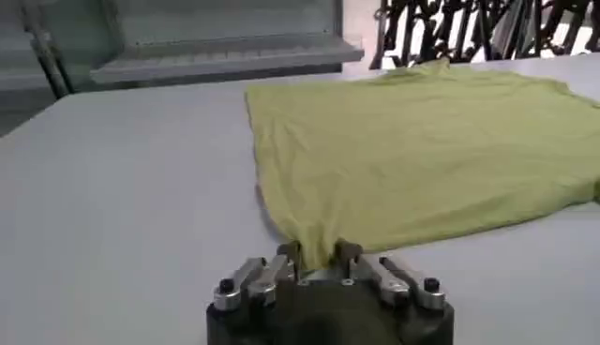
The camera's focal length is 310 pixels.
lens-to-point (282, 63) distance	104.2 cm.
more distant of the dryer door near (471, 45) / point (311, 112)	No dryer door in this image.
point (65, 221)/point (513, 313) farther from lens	Point (65, 221).
